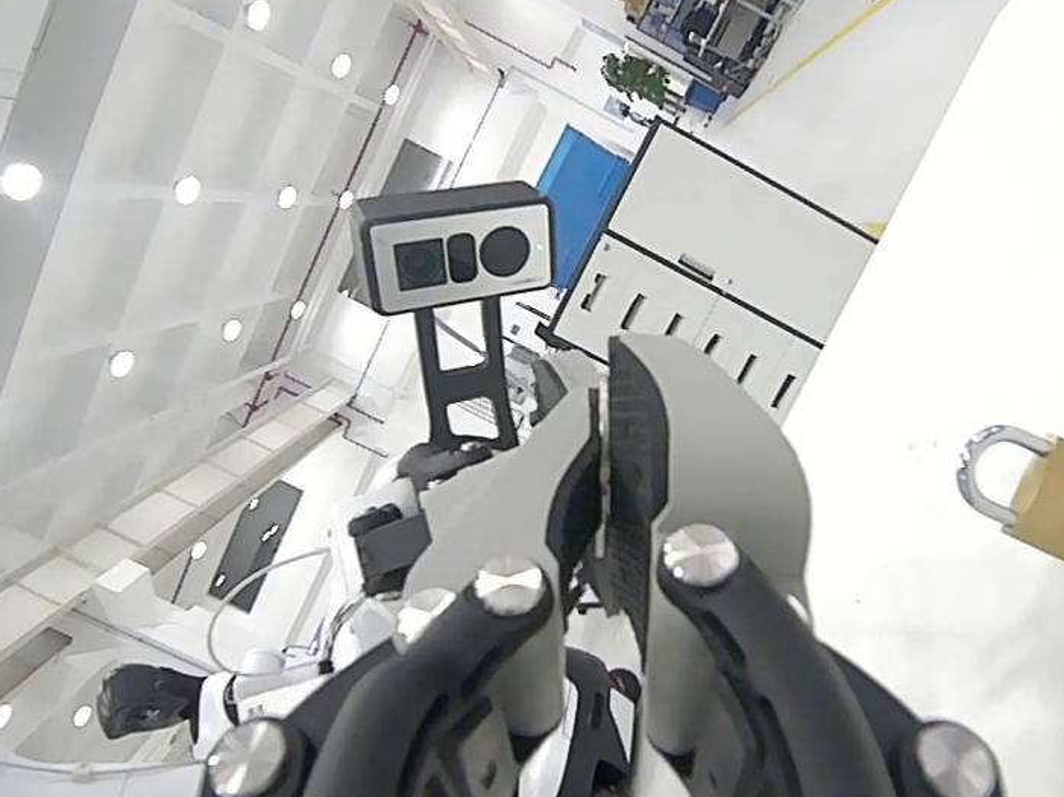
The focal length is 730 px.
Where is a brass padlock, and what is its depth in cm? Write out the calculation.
Location: (1049, 500)
Edges: (1010, 536), (1056, 438)
Apparent span = sqrt((1056 - 1010)^2 + (536 - 438)^2) = 108 px
Physical span: about 4.2 cm
Distance = focal length * physical span / apparent span = 730 * 4.2 / 108 = 28.4 cm
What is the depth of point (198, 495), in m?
5.648
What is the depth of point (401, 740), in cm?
7.1
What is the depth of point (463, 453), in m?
0.266
